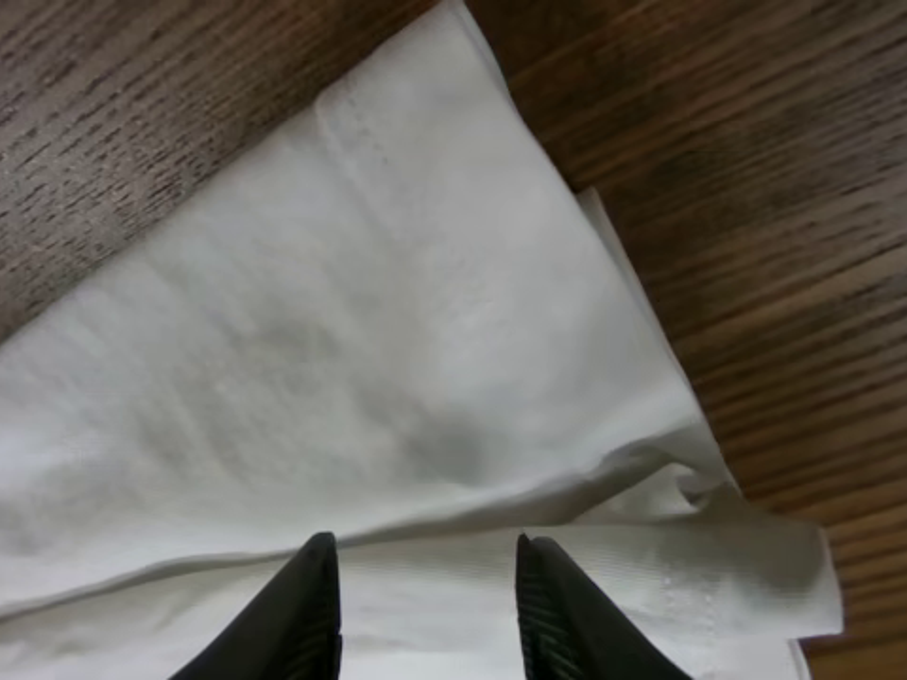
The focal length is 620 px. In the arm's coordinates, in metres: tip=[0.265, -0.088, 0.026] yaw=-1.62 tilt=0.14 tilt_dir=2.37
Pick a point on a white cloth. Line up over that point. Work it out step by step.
White cloth: pixel (361, 361)
Where the gripper would land: (457, 429)
Offset right in the picture ≈ -0.019 m
Offset up in the picture ≈ 0.014 m
Picture right, in the arm's axes = (cos(yaw), sin(yaw)) = (cos(-1.62), sin(-1.62)) = (-0.049, -0.999)
Picture up, in the arm's axes = (-sin(yaw), cos(yaw)) = (0.999, -0.049)
Move = offset right · picture right + offset up · picture up = -0.019 · (-0.049, -0.999) + 0.014 · (0.999, -0.049) = (0.015, 0.018) m
Target = tip + move = (0.265, -0.088) + (0.015, 0.018) = (0.280, -0.070) m
Distance to move = √(0.015² + 0.018²) = 0.023 m
Already lined up (within 0.02 m)? 0.023 ≥ 0.02, so no
